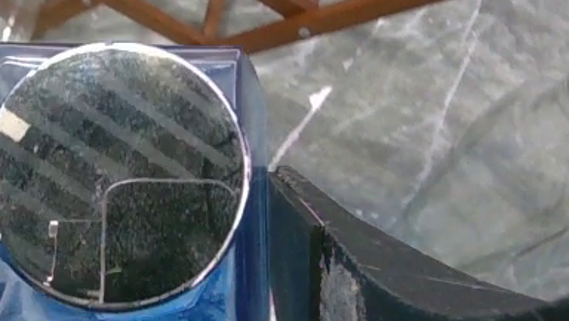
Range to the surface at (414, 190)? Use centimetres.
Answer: approx. 48.7 cm
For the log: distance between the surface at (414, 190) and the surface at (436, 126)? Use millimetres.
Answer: approx. 52 mm
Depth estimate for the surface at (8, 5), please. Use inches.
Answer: approx. 19.3 in
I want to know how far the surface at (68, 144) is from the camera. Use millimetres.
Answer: approx. 105 mm
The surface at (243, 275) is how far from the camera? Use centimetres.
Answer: approx. 11.4 cm
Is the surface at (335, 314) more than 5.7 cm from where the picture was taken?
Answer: yes
